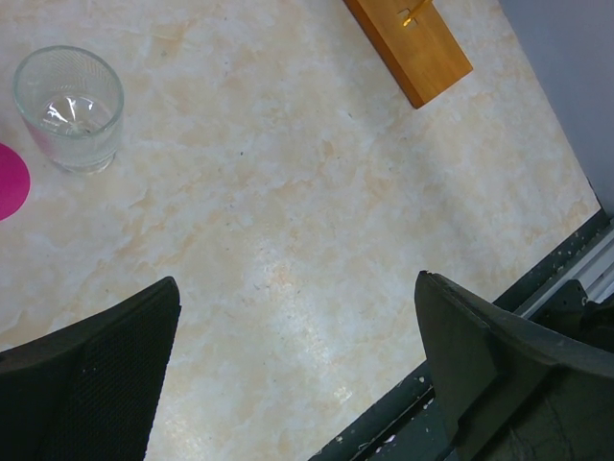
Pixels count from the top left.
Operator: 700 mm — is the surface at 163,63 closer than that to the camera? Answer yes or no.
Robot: Yes.
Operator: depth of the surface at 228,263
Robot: 418 mm.
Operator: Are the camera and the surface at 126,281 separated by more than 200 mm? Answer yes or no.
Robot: Yes.
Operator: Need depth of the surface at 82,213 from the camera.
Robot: 371 mm.
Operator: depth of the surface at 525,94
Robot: 660 mm.
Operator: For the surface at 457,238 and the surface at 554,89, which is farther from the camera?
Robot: The surface at 554,89.
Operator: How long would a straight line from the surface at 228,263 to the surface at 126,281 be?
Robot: 97 mm.
